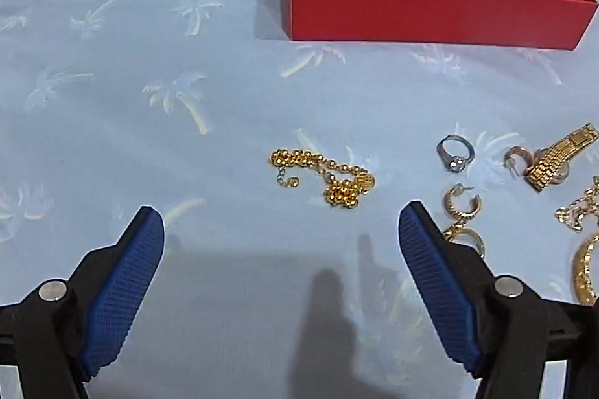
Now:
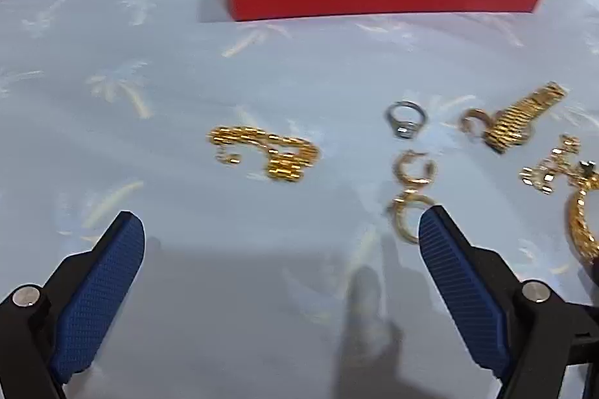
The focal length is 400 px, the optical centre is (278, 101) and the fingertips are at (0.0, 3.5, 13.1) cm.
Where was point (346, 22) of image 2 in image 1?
[400, 50]
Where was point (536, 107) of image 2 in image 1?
[572, 147]
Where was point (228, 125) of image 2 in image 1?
[288, 148]
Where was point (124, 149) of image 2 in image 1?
[182, 165]
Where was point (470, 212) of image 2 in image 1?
[507, 246]
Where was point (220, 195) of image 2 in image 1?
[280, 218]
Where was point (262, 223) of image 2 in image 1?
[321, 248]
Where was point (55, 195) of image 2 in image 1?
[110, 206]
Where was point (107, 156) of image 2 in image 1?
[164, 169]
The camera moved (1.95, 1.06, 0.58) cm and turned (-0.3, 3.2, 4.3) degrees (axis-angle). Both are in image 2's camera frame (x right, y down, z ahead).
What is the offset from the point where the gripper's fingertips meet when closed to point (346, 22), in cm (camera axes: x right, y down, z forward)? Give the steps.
Same point in image 1: (400, 50)
Lens distortion: too large to triangulate
Depth by eye ≈ 25.6 cm
Right of the camera ≈ 4.5 cm
Down from the camera ≈ -5.2 cm
From the fingertips = (right, down, depth) - fingertips = (4.5, -5.2, 25.6) - (0.0, 3.5, 13.1) = (4.5, -8.7, 12.5) cm
Is that point where the fingertips would close? no
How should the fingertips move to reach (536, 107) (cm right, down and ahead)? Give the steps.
Same point in image 1: (572, 147)
Lens distortion: too large to triangulate
Depth by eye ≈ 19.3 cm
Right of the camera ≈ 14.7 cm
Down from the camera ≈ 0.3 cm
From the fingertips = (right, down, depth) - fingertips = (14.7, 0.3, 19.3) - (0.0, 3.5, 13.1) = (14.7, -3.2, 6.2) cm
Is that point where the fingertips would close? no
